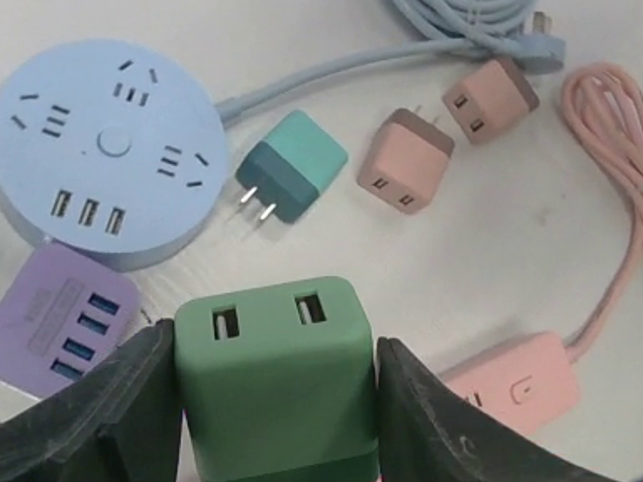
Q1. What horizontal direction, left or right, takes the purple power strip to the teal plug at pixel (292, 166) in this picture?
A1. Right

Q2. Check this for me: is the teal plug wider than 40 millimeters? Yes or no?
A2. Yes

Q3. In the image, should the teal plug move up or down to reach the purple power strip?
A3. Down

